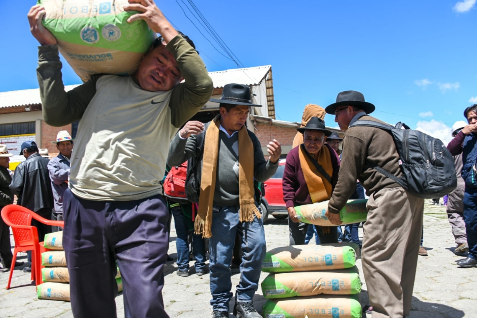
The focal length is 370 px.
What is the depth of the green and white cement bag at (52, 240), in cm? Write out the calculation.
Opposite edges: (43, 240), (62, 240)
Physical span ≈ 21.8 cm
Span in the image = 62 - 43 = 19 px
Depth = focal length * physical span / span in the image = 370 * 21.8 / 19 = 424.5 cm
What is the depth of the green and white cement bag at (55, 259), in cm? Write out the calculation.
Opposite edges: (41, 258), (65, 258)
Physical span ≈ 28.1 cm
Span in the image = 65 - 41 = 24 px
Depth = focal length * physical span / span in the image = 370 * 28.1 / 24 = 433.2 cm
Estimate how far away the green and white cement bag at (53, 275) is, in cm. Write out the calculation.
Opposite edges: (41, 275), (69, 275)
Physical span ≈ 31.7 cm
Span in the image = 69 - 41 = 28 px
Depth = focal length * physical span / span in the image = 370 * 31.7 / 28 = 418.9 cm
